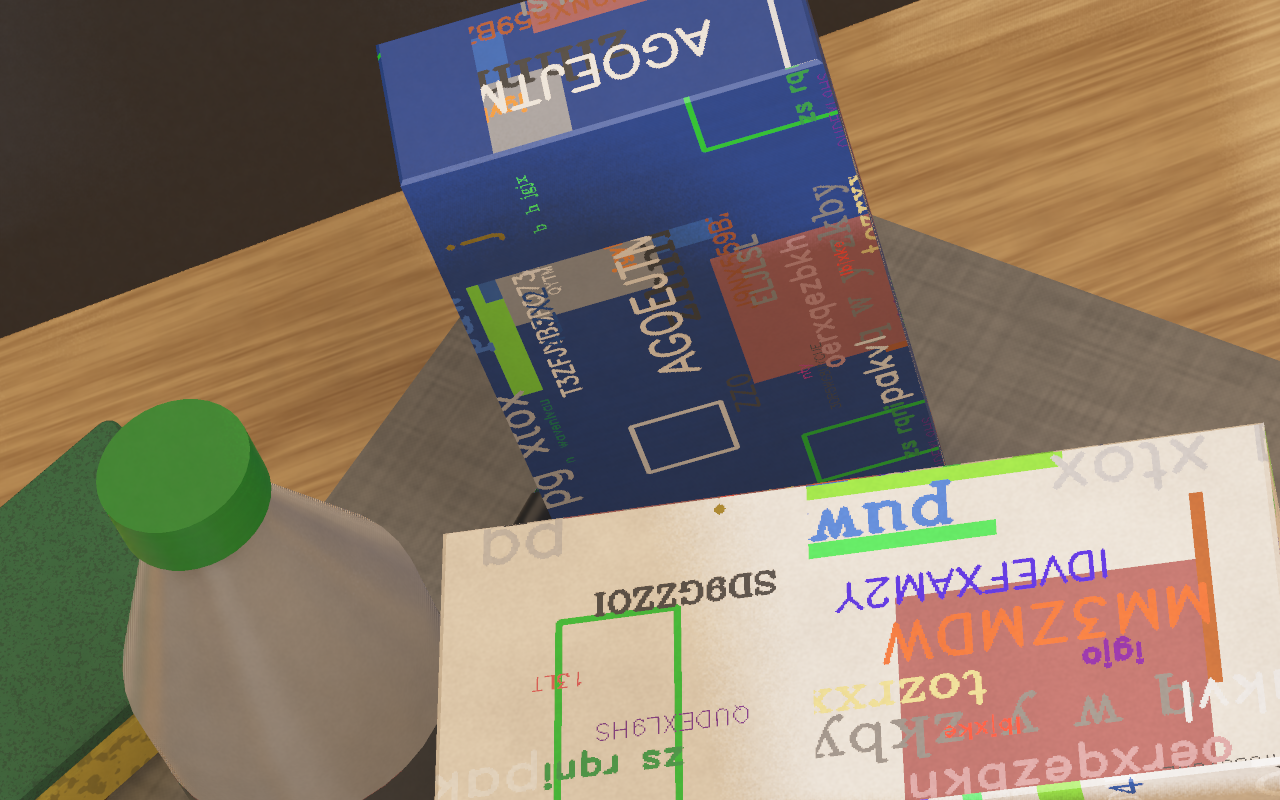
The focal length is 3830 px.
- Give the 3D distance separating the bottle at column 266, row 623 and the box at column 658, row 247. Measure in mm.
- About 124 millimetres.
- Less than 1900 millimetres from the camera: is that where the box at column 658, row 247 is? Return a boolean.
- True
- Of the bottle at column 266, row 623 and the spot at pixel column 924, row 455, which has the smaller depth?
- The bottle at column 266, row 623.
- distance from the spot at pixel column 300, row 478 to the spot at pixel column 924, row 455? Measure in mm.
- About 177 millimetres.
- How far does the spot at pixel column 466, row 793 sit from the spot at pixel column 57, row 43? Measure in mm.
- About 564 millimetres.
